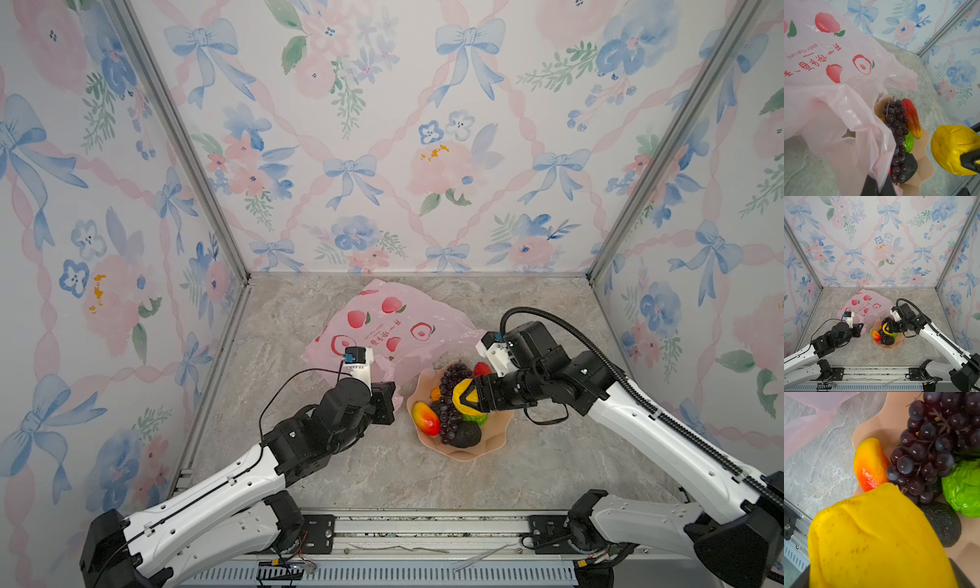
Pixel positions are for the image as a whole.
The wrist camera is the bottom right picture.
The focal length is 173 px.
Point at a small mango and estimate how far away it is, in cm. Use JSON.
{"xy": [869, 465], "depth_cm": 22.0}
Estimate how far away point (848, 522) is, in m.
0.073
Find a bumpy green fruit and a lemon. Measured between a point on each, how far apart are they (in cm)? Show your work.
Bumpy green fruit: at (974, 489), depth ≈ 17.7 cm
Lemon: at (880, 556), depth ≈ 6.4 cm
Gap across the image ≈ 9.6 cm
Depth gap = 17.7 - 6.4 = 11.3 cm
Distance = sqrt(gap across the image^2 + depth gap^2) = sqrt(9.6^2 + 11.3^2) = 14.8 cm
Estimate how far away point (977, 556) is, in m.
0.205
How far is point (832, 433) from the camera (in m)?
0.356
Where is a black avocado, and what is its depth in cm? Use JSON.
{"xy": [945, 526], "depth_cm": 19.3}
